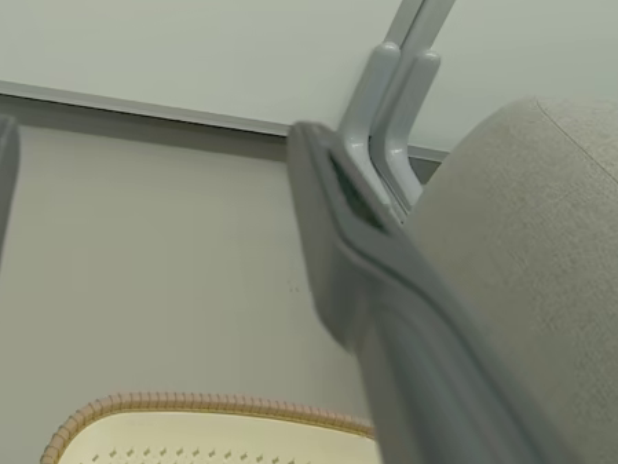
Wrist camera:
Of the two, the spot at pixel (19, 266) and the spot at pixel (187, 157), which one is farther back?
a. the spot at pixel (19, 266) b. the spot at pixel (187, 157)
b. the spot at pixel (187, 157)
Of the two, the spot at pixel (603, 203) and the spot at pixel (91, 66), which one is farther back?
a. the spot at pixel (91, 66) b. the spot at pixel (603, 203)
a. the spot at pixel (91, 66)
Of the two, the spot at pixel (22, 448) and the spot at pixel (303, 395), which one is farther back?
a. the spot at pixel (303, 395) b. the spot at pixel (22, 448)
a. the spot at pixel (303, 395)
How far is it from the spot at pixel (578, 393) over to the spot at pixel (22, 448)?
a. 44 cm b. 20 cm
a. 44 cm
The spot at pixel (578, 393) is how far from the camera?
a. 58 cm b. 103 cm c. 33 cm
a. 58 cm
